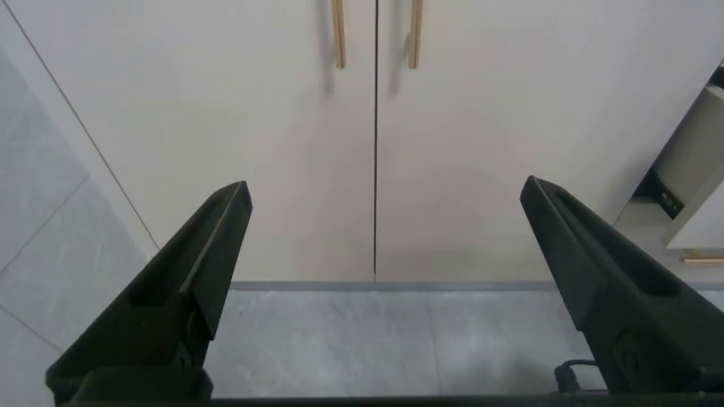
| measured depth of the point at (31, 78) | 428 mm |
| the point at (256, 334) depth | 736 mm |
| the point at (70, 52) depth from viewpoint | 404 mm |
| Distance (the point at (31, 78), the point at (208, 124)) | 203 mm |
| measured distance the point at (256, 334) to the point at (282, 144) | 434 mm |
